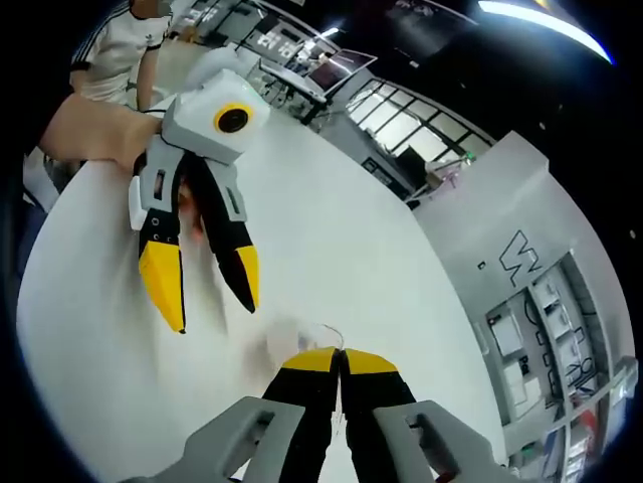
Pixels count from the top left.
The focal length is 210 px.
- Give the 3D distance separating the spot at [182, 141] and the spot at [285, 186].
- ~249 mm
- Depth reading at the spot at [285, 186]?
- ~348 mm
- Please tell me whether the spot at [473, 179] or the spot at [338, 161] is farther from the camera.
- the spot at [473, 179]
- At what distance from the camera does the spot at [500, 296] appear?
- ~1875 mm
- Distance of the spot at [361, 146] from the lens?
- ~2272 mm
